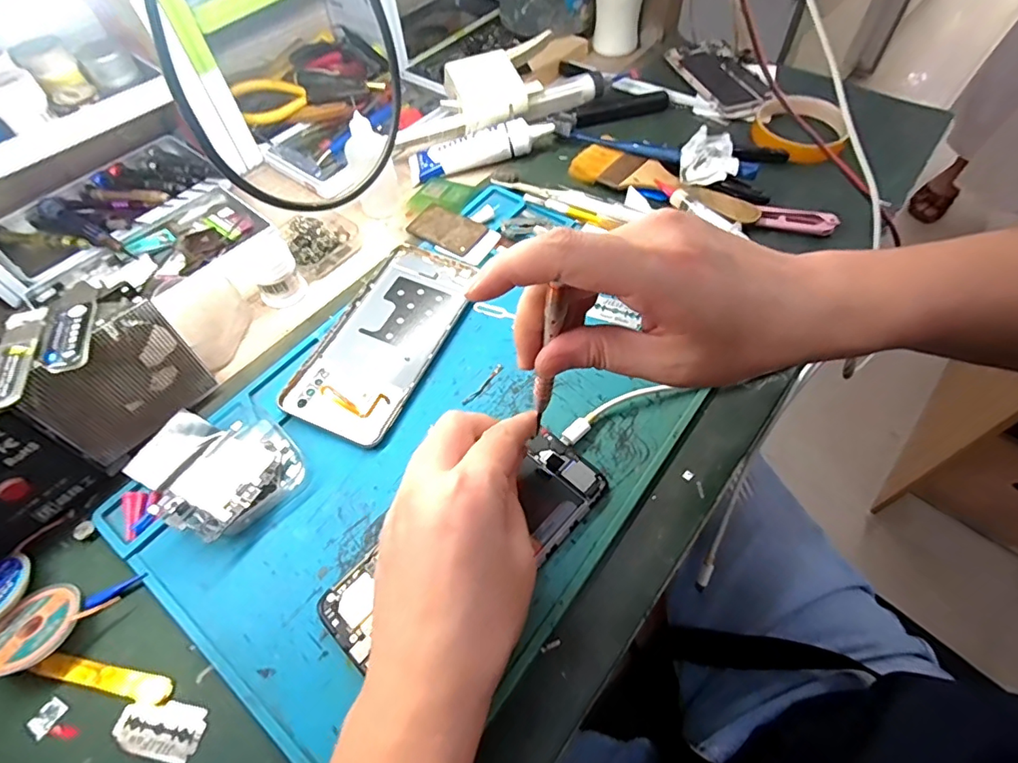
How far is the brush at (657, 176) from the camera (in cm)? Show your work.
Opposite edges: (571, 160), (760, 213)
Real span across the view ≈ 17.1 cm
Apparent span = √((760 - 571)² + (213 - 160)²) = 196 px
Focal length ≈ 520 px
Distance = focal length × real span / apparent span = 520 × 17.1 / 196 = 45.4 cm
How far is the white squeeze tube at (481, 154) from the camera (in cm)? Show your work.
Opposite edges: (410, 171), (555, 126)
Real span across the view ≈ 13.8 cm
Apparent span = √((555 - 410)² + (171 - 126)²) = 152 px
Distance = focal length × real span / apparent span = 520 × 13.8 / 152 = 47.2 cm
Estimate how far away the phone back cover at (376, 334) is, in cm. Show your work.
Opposite edges: (439, 253), (322, 429)
Real span across the view ≈ 14.8 cm
Apparent span = √((439 - 322)² + (429 - 253)²) = 211 px
Distance = focal length × real span / apparent span = 520 × 14.8 / 211 = 36.5 cm
